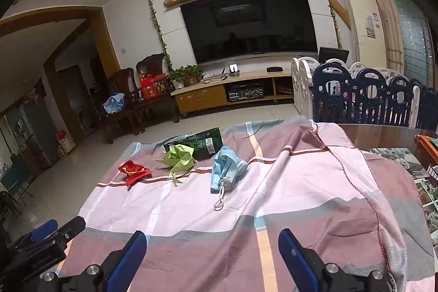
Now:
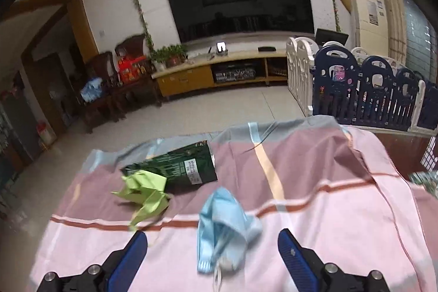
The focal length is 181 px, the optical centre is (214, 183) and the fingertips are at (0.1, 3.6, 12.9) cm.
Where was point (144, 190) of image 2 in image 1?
[181, 153]
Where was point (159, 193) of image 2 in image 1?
[190, 155]
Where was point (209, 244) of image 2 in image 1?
[218, 175]
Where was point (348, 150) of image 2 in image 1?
[309, 133]
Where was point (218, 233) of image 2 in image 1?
[223, 166]
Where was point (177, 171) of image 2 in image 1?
[200, 145]
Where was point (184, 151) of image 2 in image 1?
[205, 133]
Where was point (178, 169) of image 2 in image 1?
[201, 143]
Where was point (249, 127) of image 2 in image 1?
[246, 124]
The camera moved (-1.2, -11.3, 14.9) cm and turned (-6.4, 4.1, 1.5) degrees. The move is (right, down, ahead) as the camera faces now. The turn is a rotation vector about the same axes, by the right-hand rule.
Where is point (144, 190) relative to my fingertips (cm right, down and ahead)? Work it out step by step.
Same point in image 1: (181, 153)
Lens distortion: small
Without the rotation = (181, 153) rotated by (6.4, -4.1, -1.5) degrees = (165, 132)
Parallax in y = 132 - 190 = -58 px
Pixels from centre = 132 - 183 = -51 px
Depth = (focal length * move down - pixels from centre * move ahead) / parallax = (181 * (-11.3) - (-51) * 14.9) / (-58) = (-2045.3 - (-759.9)) / (-58) = -1285.4 / (-58) = 22.2 cm
Right of the camera: about -8.9 cm
Down from the camera: about 0.9 cm
From the fingertips = (right, down, depth) - fingertips = (-8.9, 0.9, 22.2) - (0.1, 3.6, 12.9) = (-9.0, -2.7, 9.3) cm
If I closed now, would that point be between the fingertips? no
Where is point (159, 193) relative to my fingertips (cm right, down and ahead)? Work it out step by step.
Same point in image 1: (190, 155)
Lens distortion: small
Without the rotation = (190, 155) rotated by (6.4, -4.1, -1.5) degrees = (175, 134)
Parallax in y = 134 - 193 = -59 px
Pixels from centre = 134 - 183 = -49 px
Depth = (focal length * move down - pixels from centre * move ahead) / parallax = (181 * (-11.3) - (-49) * 14.9) / (-59) = (-2045.3 - (-730.1)) / (-59) = -1315.2 / (-59) = 22.3 cm
Right of the camera: about -7.0 cm
Down from the camera: about 1.4 cm
From the fingertips = (right, down, depth) - fingertips = (-7.0, 1.4, 22.3) - (0.1, 3.6, 12.9) = (-7.1, -2.2, 9.4) cm
If I closed now, would that point be between the fingertips? no
